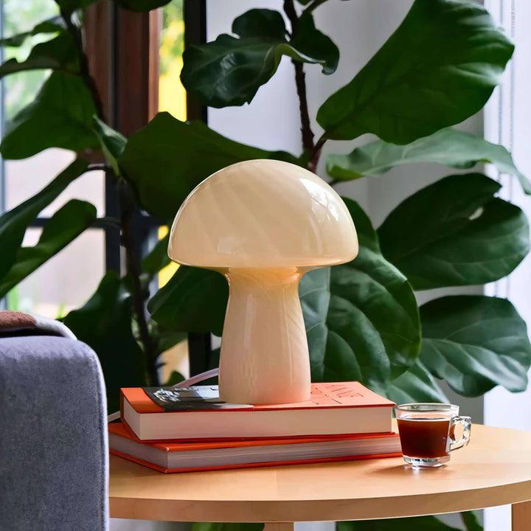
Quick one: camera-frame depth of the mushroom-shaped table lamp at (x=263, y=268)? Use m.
1.383m.
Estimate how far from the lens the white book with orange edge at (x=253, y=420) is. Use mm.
1342mm.
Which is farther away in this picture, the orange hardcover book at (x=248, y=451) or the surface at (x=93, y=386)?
The orange hardcover book at (x=248, y=451).
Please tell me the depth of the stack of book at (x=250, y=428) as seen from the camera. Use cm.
134.2cm.
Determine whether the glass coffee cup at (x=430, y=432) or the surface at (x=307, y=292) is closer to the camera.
The glass coffee cup at (x=430, y=432).
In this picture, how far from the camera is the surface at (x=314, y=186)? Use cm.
136.2cm.
